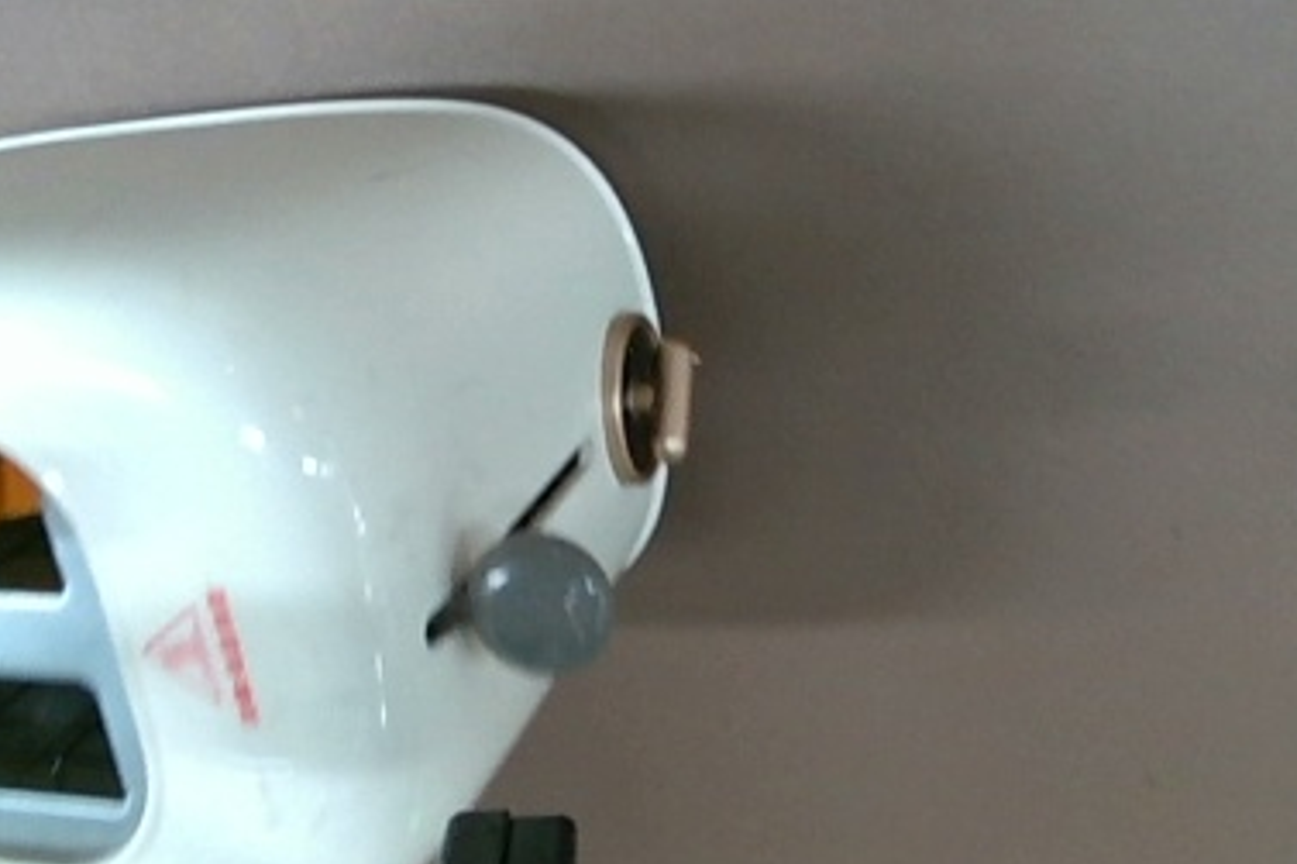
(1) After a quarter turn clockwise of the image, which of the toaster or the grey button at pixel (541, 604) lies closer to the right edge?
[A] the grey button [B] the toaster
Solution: [B]
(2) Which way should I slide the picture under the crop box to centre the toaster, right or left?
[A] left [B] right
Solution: [B]
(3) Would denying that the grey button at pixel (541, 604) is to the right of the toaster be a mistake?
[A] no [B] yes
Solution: [B]
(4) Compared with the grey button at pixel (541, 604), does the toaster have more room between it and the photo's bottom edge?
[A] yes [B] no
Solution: [A]
